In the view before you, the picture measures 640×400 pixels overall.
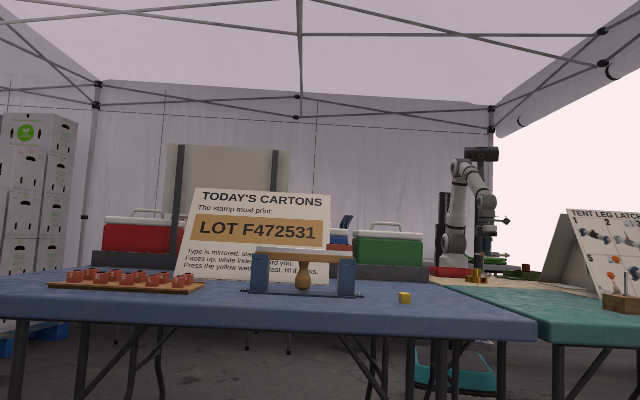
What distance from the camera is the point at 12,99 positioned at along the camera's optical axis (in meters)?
3.94

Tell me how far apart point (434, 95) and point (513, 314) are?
137.34 inches

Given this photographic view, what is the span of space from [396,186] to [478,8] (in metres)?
1.67

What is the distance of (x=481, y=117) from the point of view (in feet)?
13.34

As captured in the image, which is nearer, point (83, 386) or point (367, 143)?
point (83, 386)

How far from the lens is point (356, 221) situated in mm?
3938

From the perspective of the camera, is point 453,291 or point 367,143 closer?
point 453,291

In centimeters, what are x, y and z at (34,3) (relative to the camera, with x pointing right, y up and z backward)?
(-186.3, 128.2, -272.7)

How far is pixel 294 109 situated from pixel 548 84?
2143 mm

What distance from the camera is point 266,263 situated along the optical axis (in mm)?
925

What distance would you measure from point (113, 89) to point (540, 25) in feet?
11.92

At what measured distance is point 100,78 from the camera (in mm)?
3934

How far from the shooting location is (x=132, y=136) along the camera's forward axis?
394.5 cm

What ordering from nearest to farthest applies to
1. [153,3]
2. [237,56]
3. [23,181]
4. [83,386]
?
[83,386], [23,181], [153,3], [237,56]

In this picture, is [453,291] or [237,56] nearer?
[453,291]

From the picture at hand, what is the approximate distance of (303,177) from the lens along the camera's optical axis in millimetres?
3960

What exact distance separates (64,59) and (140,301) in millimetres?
3778

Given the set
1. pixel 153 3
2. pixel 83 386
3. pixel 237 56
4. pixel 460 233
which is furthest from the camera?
pixel 237 56

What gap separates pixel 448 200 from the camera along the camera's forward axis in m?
2.42

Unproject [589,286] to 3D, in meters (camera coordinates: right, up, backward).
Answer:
(0.851, -0.273, -1.320)

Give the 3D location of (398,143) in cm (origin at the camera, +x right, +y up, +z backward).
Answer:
(75.5, 54.3, -401.8)

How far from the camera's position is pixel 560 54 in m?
2.99

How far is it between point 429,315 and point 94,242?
12.587 feet
